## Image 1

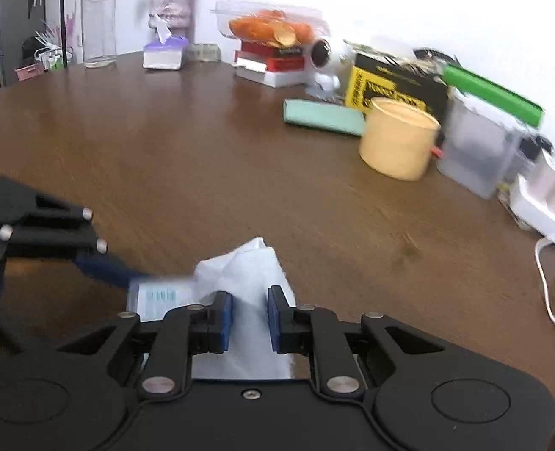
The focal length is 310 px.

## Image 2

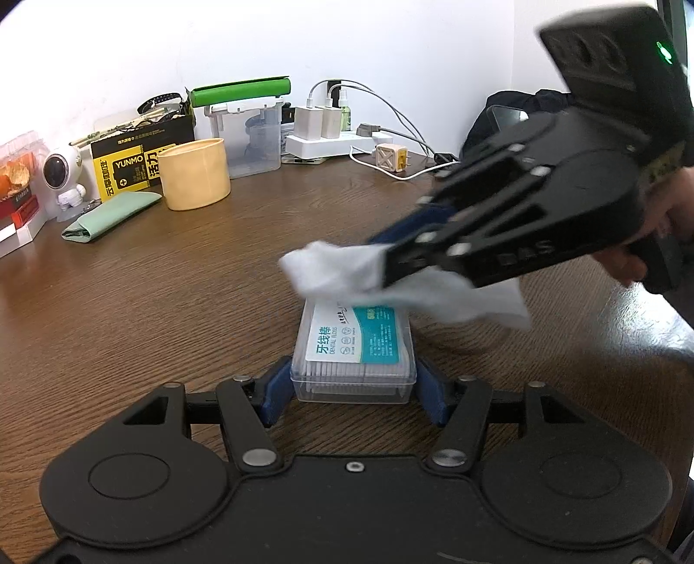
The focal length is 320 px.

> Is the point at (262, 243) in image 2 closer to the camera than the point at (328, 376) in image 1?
no
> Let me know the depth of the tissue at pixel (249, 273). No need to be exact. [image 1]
approximately 15 cm
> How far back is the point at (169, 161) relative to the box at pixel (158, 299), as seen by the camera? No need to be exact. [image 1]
approximately 17 cm
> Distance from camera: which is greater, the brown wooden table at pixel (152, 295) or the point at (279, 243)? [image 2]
the point at (279, 243)
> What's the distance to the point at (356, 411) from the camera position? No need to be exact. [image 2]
approximately 15 cm
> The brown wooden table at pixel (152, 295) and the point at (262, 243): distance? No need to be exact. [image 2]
approximately 11 cm
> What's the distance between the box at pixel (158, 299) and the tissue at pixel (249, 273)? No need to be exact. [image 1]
approximately 6 cm
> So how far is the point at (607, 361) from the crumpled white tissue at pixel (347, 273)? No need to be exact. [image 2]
approximately 18 cm
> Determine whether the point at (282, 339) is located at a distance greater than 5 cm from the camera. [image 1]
yes
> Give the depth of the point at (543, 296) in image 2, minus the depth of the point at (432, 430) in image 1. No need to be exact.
18 cm
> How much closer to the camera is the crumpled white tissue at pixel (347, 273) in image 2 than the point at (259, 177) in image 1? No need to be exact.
17 cm
